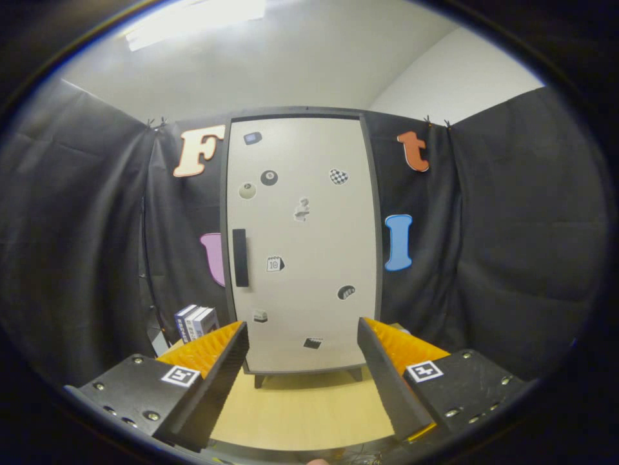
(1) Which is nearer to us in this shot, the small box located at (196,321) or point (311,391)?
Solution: The nearer one is point (311,391).
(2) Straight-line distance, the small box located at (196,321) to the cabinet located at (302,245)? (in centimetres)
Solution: Looks like 53.7 cm.
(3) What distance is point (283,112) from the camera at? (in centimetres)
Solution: 51.8 cm or so.
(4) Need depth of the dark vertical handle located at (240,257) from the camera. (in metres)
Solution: Its depth is about 0.469 m.
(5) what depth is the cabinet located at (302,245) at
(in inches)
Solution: The camera is 19.7 in from the cabinet located at (302,245).
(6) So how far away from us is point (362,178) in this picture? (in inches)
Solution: Maybe 20.3 in.
